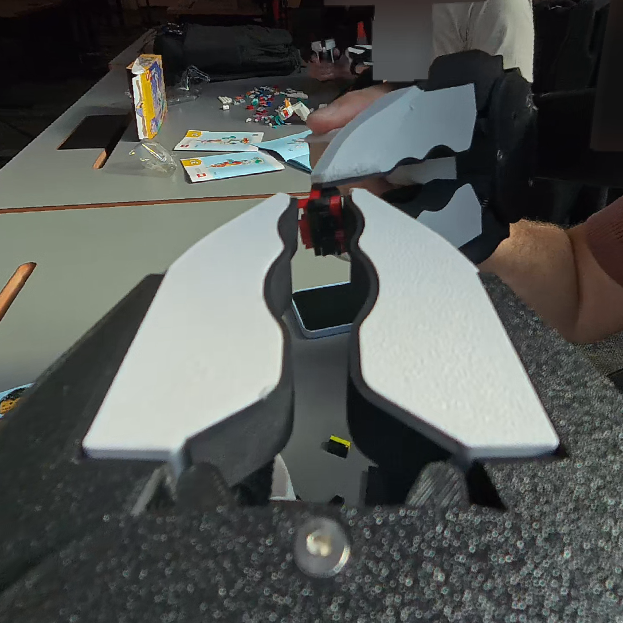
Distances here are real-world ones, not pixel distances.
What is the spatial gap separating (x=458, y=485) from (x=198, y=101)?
1360mm

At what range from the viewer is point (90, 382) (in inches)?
3.03

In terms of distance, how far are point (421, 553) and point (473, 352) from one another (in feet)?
0.113

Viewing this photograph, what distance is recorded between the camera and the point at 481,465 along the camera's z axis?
0.066m

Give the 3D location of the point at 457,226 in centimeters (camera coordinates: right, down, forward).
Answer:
(6.3, -3.7, 19.2)

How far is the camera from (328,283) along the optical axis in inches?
22.14

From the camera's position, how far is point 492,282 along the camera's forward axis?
93 mm

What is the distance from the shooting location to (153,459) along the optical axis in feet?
0.223

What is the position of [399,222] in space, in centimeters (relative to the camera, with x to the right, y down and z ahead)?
(2.2, -2.2, 10.8)

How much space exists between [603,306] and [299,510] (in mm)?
417

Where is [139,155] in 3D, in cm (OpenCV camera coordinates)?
(-31.4, -29.3, 82.0)

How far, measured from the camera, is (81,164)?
856 mm

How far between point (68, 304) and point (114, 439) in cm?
52.3

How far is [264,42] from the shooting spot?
1.411 m

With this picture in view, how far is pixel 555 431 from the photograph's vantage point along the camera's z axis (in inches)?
2.68

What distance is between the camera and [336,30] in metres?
1.388
